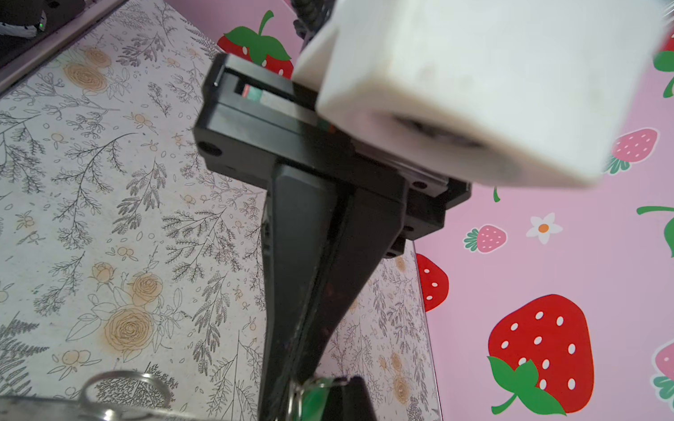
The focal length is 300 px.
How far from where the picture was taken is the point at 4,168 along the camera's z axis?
0.935 ft

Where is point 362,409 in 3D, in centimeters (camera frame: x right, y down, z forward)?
(0.7, 4.8, 7.5)

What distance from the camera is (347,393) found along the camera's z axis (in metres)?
0.081

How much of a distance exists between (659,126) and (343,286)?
73.4 cm

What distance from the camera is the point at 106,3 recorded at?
45.3 centimetres

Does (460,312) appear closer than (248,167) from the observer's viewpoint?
No

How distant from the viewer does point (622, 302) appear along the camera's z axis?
0.449m

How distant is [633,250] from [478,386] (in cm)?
34.0

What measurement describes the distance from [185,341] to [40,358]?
10.6cm

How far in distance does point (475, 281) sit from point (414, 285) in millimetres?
135

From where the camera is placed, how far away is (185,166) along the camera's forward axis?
0.417m

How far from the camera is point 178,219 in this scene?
373mm

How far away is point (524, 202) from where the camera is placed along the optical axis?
0.646 m

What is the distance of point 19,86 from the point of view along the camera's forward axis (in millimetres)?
327

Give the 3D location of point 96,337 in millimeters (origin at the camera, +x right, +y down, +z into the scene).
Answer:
(-210, 105, 268)

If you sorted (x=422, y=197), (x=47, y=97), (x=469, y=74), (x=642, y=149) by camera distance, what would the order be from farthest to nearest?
(x=642, y=149) > (x=47, y=97) > (x=422, y=197) > (x=469, y=74)

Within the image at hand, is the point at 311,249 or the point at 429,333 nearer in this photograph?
the point at 311,249

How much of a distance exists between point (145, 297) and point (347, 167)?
0.303 meters

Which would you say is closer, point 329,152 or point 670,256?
point 329,152

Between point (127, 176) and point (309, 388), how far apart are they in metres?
0.359

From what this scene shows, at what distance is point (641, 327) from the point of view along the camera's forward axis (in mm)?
420

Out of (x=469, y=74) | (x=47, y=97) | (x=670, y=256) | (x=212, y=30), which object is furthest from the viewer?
(x=212, y=30)

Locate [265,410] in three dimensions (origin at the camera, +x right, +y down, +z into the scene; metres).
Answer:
(-0.023, 0.060, 0.094)
